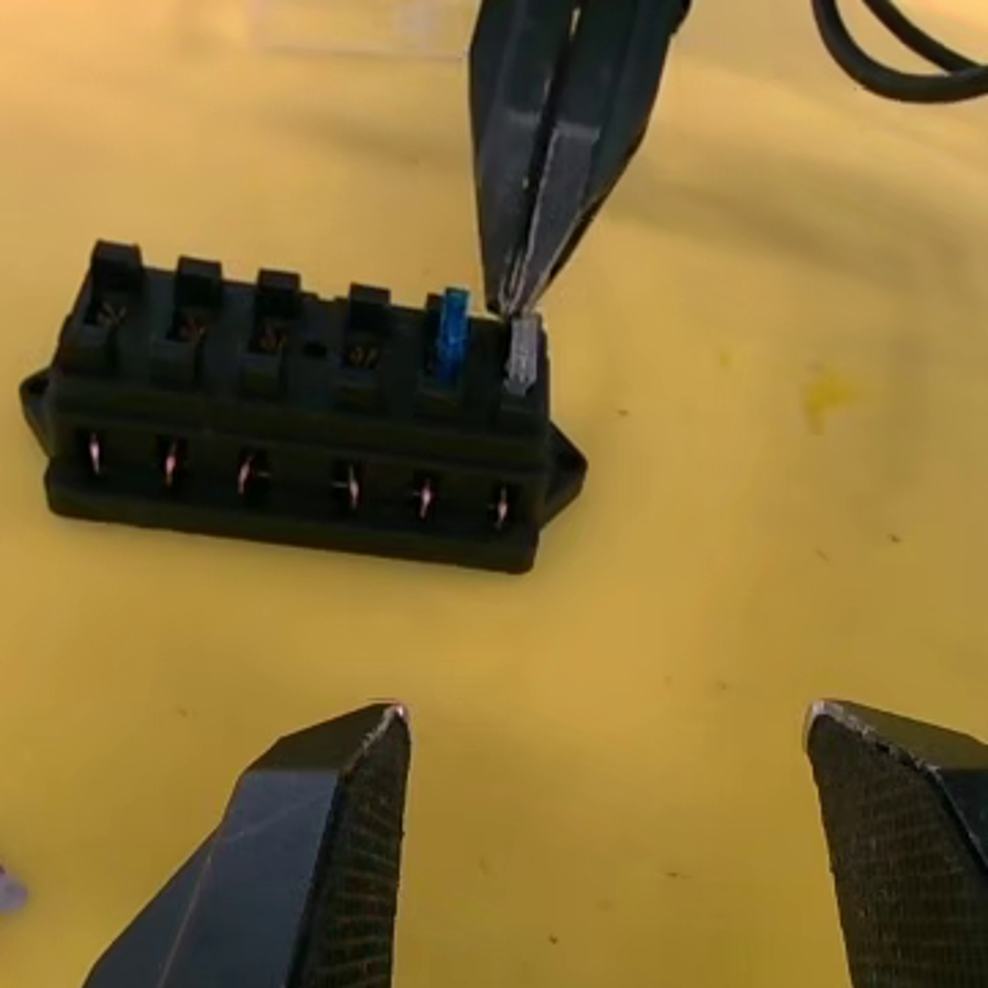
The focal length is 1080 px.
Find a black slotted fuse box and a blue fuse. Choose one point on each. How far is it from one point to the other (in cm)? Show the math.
Black slotted fuse box: pixel (206, 403), depth ~ 18.8 cm
Blue fuse: pixel (455, 307), depth ~ 19.5 cm
Offset across the image ~ 4.7 cm
Depth offset = 19.5 - 18.8 = 0.7 cm
Straight-line distance = sqrt(offset across the image**2 + depth offset**2) = sqrt(4.7**2 + 0.7**2) = 4.8 cm
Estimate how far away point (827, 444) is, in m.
0.25
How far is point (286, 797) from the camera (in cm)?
7.4
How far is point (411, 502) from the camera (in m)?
0.20
